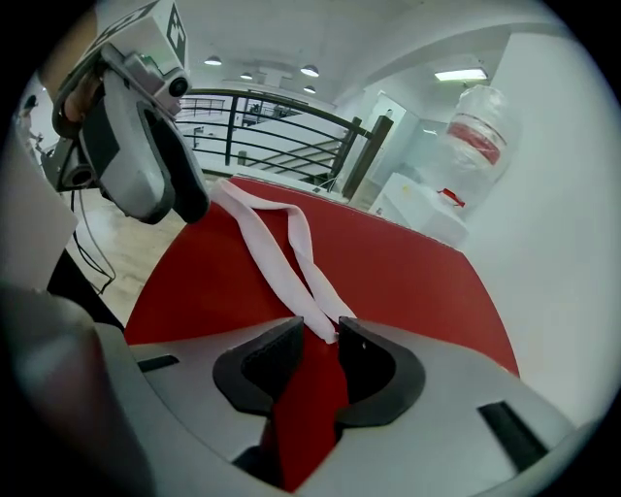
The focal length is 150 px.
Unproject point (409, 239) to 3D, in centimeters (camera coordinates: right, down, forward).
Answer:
(21.0, -1.8, 29.7)

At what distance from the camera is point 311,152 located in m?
2.66

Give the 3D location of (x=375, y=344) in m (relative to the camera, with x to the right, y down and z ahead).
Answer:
(0.030, 0.050, 0.064)

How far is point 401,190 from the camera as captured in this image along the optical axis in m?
0.47

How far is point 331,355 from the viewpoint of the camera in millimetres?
97

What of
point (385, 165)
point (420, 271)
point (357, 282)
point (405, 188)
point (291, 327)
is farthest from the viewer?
point (385, 165)

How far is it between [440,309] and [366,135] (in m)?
1.96

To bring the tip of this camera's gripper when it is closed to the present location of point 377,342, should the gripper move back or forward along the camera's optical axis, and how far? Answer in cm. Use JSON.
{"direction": "back", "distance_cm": 4.1}

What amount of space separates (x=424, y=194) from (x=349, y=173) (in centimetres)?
172.2

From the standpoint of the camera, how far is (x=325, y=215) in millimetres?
234

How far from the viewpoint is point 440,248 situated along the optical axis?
13.57 inches

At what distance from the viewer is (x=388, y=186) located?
1.788 ft

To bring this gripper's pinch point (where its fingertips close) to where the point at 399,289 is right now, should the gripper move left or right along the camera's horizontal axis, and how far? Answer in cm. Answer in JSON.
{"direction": "right", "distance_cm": 11.7}

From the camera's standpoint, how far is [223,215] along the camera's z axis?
0.16 meters

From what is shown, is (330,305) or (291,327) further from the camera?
(330,305)

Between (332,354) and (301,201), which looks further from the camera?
(301,201)

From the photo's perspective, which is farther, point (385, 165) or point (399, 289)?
point (385, 165)

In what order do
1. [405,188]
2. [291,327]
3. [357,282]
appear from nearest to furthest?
1. [291,327]
2. [357,282]
3. [405,188]

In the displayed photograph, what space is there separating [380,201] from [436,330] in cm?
54.7

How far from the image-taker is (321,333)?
0.343ft

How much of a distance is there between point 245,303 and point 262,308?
14 mm

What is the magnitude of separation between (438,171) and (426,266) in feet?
1.21

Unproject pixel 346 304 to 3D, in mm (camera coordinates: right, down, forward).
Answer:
(30, 56, 137)

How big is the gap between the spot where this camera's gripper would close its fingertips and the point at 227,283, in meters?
0.07

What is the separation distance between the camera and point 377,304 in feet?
0.49

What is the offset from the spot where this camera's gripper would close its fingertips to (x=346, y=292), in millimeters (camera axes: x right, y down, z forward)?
(38, -6, 40)

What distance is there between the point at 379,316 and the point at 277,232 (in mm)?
148
